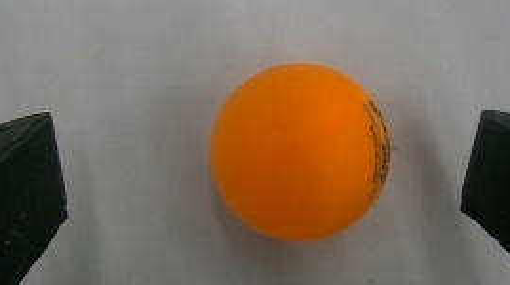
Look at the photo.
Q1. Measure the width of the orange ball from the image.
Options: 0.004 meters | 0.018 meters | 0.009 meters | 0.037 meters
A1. 0.037 meters

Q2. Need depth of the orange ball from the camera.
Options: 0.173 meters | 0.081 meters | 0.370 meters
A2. 0.081 meters

